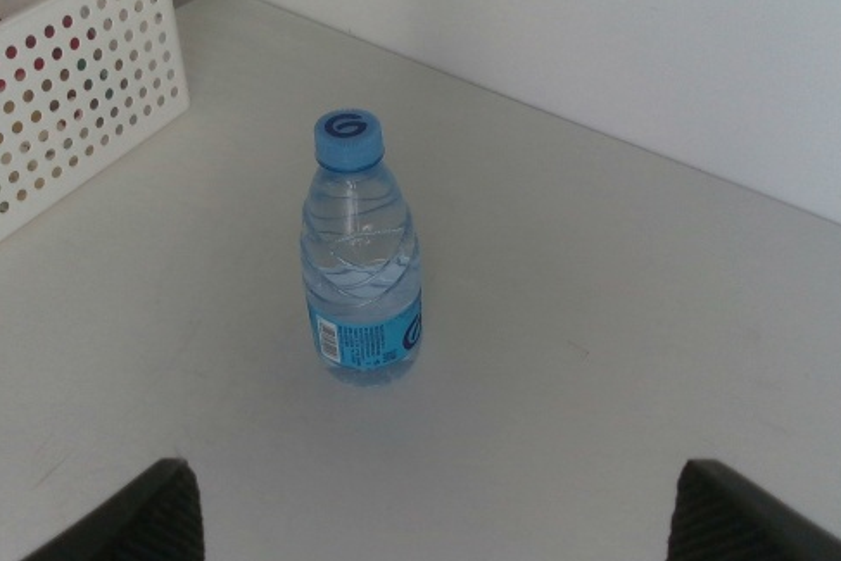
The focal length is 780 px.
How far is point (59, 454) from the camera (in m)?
0.432
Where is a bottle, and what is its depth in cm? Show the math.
Pixel: (360, 252)
Edge pixels: (301, 244), (416, 235)
Apparent size = √((416 - 301)² + (244 - 235)²) = 115 px
Physical size ≈ 5.9 cm
Distance = focal length × physical size / apparent size = 780 × 5.9 / 115 = 40.0 cm
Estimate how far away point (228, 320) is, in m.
0.501
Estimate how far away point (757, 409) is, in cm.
44.0
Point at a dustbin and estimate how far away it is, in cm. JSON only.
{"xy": [18, 133], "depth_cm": 52.2}
